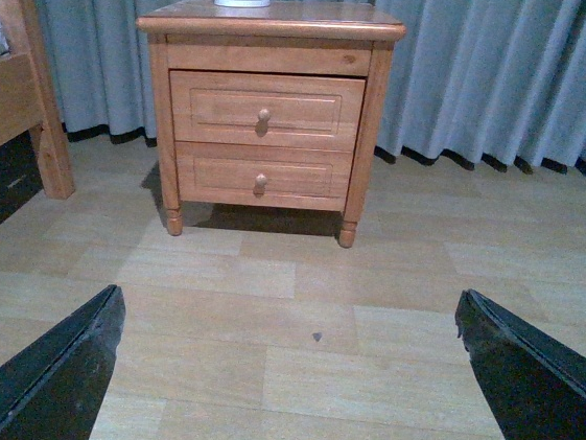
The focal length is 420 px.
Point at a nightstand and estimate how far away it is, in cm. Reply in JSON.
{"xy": [272, 55], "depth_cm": 74.2}
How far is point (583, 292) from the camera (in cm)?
87.2
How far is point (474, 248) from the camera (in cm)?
100.2
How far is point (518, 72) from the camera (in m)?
1.126
